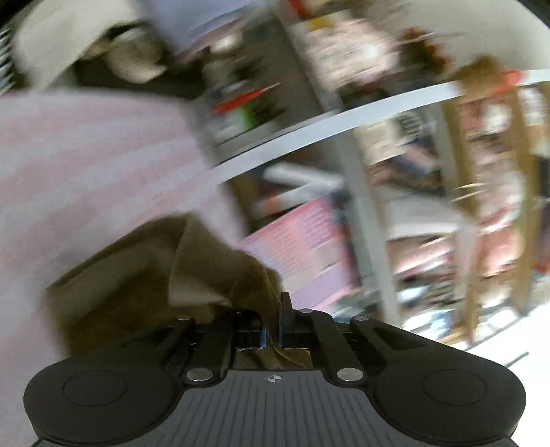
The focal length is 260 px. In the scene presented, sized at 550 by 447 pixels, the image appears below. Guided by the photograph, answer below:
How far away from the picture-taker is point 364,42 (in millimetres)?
404

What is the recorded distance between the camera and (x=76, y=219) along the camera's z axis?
0.18m

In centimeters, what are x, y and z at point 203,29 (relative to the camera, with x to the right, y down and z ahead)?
(-11.1, -32.1, 28.8)

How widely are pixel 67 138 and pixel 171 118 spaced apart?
254 millimetres

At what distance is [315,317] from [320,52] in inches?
20.97

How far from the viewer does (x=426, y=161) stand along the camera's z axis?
0.56 metres

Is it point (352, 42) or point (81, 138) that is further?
point (352, 42)

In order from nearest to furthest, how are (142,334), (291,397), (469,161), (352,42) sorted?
(291,397) < (142,334) < (352,42) < (469,161)

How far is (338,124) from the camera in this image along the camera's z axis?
0.49 metres

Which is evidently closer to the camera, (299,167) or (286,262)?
(299,167)

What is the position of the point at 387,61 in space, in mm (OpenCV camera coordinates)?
(245, -385, 428)

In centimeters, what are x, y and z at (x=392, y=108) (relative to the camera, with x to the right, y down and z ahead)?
(24.8, -27.4, 46.0)

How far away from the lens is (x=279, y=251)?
0.60m

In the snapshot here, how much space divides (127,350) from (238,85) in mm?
721

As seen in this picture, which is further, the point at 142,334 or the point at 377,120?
the point at 377,120

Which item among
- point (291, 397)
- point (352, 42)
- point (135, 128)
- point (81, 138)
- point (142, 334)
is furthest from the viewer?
point (352, 42)

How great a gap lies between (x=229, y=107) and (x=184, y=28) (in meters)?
0.25

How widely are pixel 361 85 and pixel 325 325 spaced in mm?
558

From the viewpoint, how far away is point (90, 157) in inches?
8.32

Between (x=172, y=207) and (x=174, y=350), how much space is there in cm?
30.2

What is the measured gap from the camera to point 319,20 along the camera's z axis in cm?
42.3

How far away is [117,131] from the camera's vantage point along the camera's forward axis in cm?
26.1

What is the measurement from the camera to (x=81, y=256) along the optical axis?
176mm
